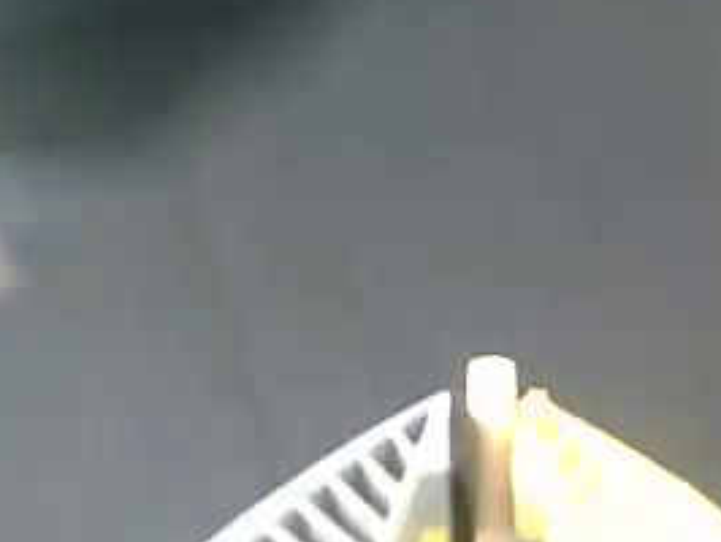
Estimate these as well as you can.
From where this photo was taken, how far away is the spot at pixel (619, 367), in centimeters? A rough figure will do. About 36cm.
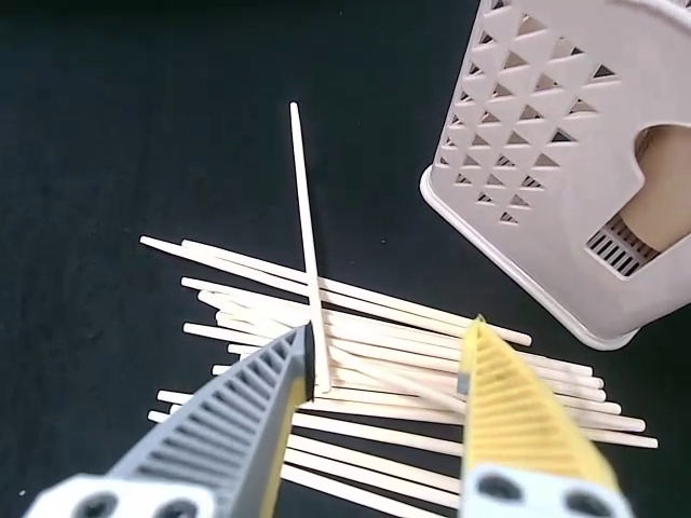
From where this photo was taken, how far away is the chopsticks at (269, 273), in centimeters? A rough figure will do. About 27cm.
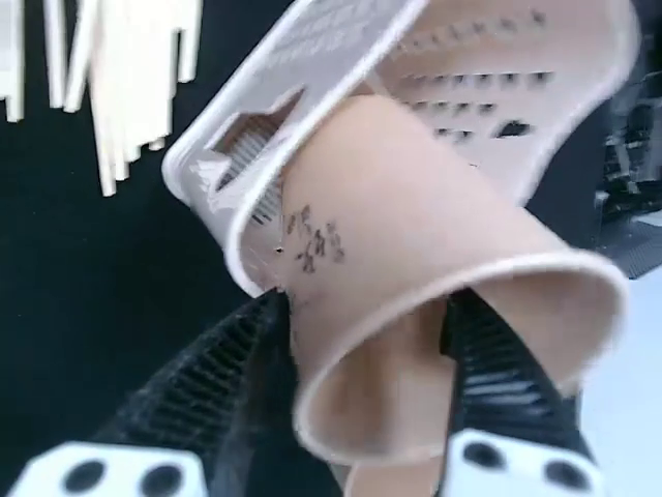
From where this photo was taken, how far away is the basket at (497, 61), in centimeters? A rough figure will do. About 21cm.
